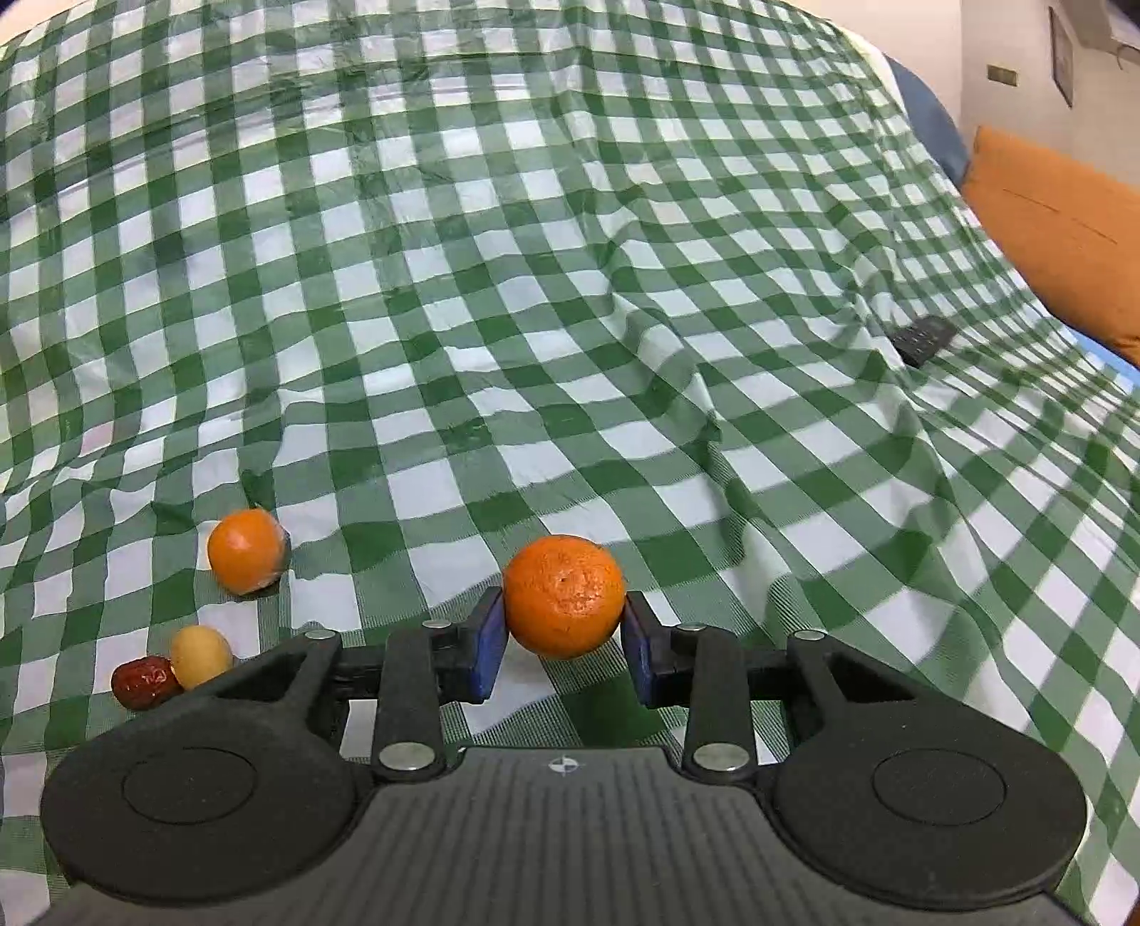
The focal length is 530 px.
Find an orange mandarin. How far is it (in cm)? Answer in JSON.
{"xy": [563, 595], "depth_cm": 12.9}
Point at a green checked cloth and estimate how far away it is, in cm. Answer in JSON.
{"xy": [570, 284], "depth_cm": 40.5}
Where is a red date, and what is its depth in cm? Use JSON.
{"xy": [145, 682], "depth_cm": 13.9}
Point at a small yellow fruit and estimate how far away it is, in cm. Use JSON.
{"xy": [201, 654], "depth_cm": 15.2}
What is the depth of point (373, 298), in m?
0.38
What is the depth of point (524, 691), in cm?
16.2
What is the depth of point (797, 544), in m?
0.22
